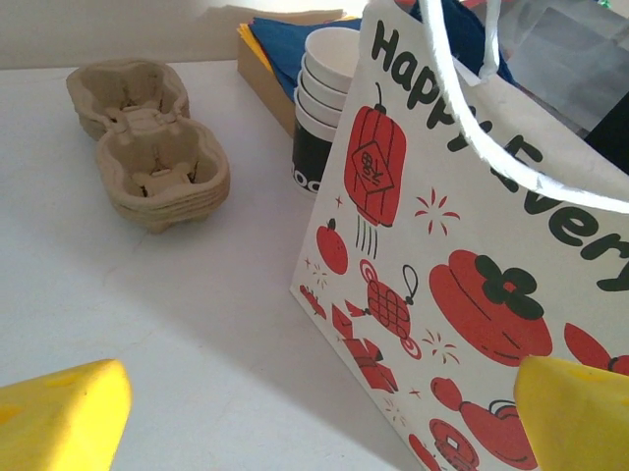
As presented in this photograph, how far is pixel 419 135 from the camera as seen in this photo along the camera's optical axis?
163 millimetres

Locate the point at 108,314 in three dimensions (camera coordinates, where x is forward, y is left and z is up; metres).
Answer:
(0.320, 0.172, -0.067)

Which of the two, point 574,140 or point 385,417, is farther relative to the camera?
point 385,417

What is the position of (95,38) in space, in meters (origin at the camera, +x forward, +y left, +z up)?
(0.515, 0.295, 0.265)

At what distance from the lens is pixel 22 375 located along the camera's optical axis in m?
0.282

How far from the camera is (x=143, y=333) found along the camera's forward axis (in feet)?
1.037

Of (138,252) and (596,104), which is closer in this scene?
(596,104)

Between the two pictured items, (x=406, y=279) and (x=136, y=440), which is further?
(x=136, y=440)

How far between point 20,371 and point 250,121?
0.357 metres

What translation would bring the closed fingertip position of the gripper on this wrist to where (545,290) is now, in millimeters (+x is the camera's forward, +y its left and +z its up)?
(48, -84, 14)

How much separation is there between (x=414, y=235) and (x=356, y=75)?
0.082 meters

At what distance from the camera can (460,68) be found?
5.52 inches

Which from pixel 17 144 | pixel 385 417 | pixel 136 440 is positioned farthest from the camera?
pixel 17 144

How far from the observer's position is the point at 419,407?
0.823 feet

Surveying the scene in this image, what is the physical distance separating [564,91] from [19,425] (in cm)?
27.2

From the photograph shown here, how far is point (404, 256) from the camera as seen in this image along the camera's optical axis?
0.656ft

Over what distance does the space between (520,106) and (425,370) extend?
0.514ft

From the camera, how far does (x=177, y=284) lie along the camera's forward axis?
0.348 metres

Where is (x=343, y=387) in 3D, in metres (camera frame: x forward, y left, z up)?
(0.319, -0.024, -0.126)

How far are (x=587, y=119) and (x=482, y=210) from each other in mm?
122

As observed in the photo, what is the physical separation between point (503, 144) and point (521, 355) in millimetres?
91

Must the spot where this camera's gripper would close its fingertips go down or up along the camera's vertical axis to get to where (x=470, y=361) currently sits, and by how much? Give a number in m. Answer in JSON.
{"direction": "down", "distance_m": 0.028}

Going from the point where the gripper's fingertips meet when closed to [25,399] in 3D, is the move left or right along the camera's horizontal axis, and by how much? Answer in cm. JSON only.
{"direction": "left", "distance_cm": 5.6}

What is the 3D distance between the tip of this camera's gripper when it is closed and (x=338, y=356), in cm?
25.0

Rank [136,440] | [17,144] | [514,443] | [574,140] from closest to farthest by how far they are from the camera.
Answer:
[574,140] < [514,443] < [136,440] < [17,144]

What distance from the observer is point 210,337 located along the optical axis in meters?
0.324

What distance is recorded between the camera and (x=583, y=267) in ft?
0.419
